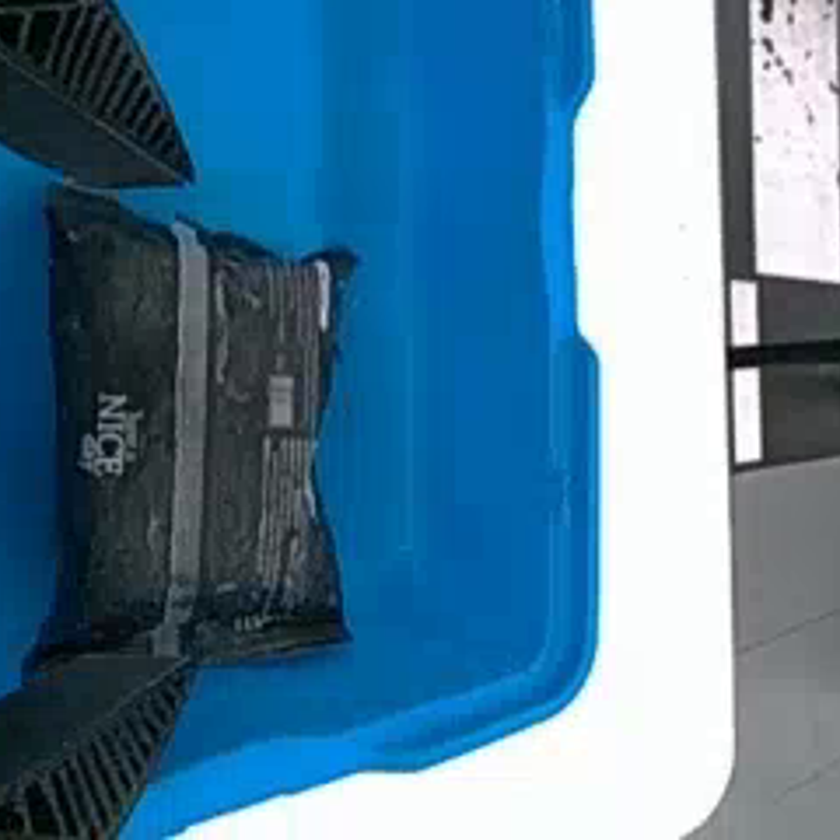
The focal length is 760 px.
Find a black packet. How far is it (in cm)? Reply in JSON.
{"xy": [194, 320], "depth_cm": 20.6}
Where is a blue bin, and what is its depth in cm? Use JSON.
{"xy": [379, 113], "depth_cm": 28.1}
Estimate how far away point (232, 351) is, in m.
0.213
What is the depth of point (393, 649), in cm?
25.6
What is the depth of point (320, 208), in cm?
27.1
